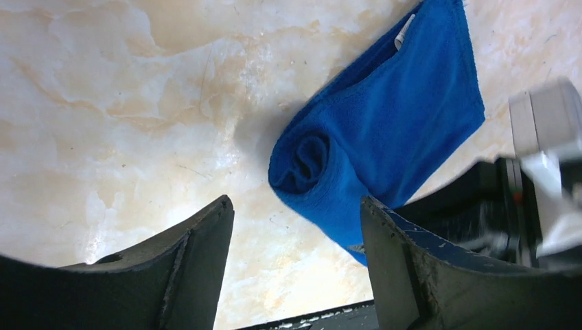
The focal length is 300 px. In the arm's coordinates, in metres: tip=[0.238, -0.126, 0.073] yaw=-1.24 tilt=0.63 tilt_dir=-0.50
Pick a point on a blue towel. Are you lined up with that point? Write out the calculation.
Blue towel: at (377, 130)
Where the gripper would land if it went straight down: (250, 155)
Offset right in the picture ~ 0.099 m
Offset up in the picture ~ 0.005 m
Picture right, in the arm's axes = (cos(yaw), sin(yaw)) = (cos(-1.24), sin(-1.24)) = (0.325, -0.946)
Picture up, in the arm's axes = (-sin(yaw), cos(yaw)) = (0.946, 0.325)
Move = offset right * picture right + offset up * picture up = 0.099 * (0.325, -0.946) + 0.005 * (0.946, 0.325) = (0.037, -0.092) m
New position = tip + move = (0.238, -0.126) + (0.037, -0.092) = (0.275, -0.218) m
Length of the move = sqrt(0.037**2 + (-0.092)**2) = 0.099 m
Lined up (within 0.02 m)? 0.099 >= 0.02, so no
